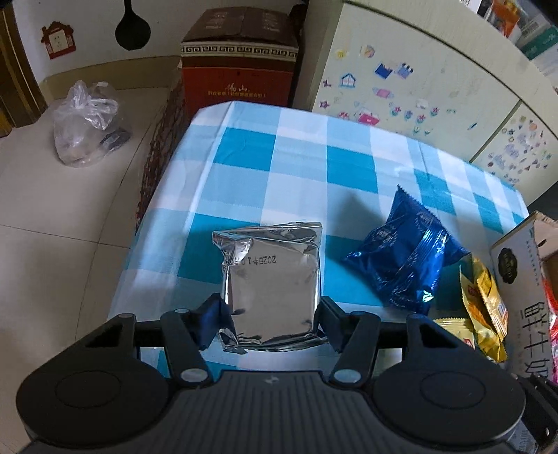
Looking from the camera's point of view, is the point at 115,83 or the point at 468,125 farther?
the point at 115,83

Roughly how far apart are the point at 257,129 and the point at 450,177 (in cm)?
25.4

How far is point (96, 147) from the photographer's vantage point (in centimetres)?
53.5

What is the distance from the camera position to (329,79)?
0.241m

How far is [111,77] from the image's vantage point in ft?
2.100

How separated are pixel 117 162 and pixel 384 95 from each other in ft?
2.000

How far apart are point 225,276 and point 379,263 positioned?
0.114 meters

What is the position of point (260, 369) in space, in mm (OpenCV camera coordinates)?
(-8, 87, 160)

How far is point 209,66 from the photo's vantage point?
38.1 centimetres

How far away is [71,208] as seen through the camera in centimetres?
48.7

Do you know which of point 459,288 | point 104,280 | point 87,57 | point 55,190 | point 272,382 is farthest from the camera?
point 87,57

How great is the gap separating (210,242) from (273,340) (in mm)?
99

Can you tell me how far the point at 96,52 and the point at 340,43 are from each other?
2.815ft

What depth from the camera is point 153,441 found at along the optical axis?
0.037m

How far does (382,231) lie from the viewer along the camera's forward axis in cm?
18.5

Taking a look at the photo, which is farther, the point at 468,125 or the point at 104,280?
the point at 104,280

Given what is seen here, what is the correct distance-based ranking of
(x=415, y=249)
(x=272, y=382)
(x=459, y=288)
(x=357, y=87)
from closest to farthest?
1. (x=272, y=382)
2. (x=415, y=249)
3. (x=459, y=288)
4. (x=357, y=87)

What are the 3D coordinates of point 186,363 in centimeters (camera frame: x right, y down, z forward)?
(-2.4, 3.5, 6.5)

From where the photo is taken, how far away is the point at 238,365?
0.160 metres

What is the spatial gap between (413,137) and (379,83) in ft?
0.325

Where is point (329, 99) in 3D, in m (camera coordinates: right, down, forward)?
(0.068, -0.164, 0.267)

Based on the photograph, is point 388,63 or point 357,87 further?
point 357,87

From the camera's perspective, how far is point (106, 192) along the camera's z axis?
1.693 feet
